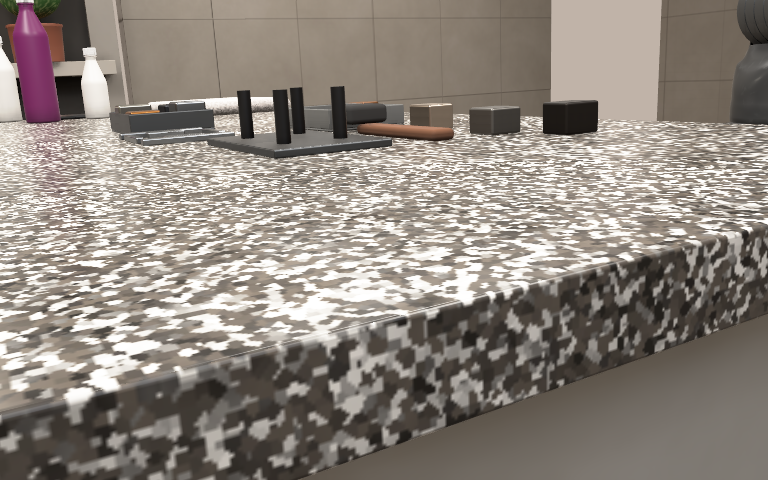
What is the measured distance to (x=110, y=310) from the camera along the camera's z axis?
0.214 metres

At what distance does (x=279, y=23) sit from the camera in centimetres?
317.1

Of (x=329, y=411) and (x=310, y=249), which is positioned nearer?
(x=329, y=411)

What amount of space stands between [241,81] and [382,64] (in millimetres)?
741

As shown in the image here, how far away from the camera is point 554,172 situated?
0.449m

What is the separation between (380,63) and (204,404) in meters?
3.425

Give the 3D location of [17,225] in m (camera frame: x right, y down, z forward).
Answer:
(-0.189, -0.007, 0.359)

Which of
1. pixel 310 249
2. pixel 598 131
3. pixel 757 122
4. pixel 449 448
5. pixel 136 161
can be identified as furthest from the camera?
pixel 757 122

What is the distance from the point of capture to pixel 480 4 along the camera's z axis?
3712mm

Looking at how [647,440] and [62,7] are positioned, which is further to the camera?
[62,7]

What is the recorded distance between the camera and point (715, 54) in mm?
4219

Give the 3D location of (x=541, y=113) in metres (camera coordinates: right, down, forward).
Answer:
(0.919, -0.738, 4.063)

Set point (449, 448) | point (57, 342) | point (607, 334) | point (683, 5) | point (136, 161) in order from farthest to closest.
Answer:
1. point (683, 5)
2. point (136, 161)
3. point (449, 448)
4. point (607, 334)
5. point (57, 342)

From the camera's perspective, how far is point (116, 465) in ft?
0.531

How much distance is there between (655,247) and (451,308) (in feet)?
0.314

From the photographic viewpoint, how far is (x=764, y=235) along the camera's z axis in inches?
11.05

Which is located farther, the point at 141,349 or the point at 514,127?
the point at 514,127

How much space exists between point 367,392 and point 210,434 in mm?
45

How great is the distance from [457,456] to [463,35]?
3.591m

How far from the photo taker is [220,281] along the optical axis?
23.9cm

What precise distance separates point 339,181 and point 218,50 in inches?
110.38

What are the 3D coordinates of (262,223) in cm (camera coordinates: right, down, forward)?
(-5.8, -0.8, 33.3)

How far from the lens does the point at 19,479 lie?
152 mm
